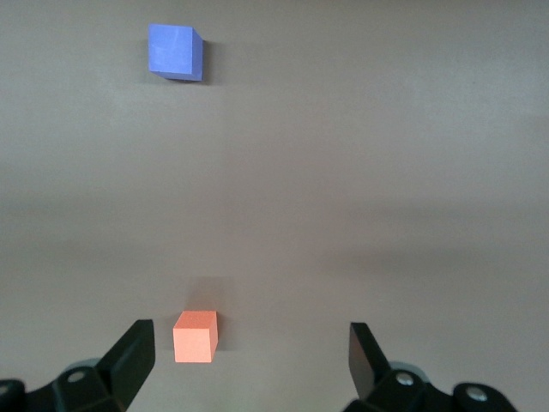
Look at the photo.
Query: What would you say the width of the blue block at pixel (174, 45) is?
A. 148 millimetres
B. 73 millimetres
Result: B
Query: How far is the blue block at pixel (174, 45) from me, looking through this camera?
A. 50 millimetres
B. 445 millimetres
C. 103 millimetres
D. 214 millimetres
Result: B
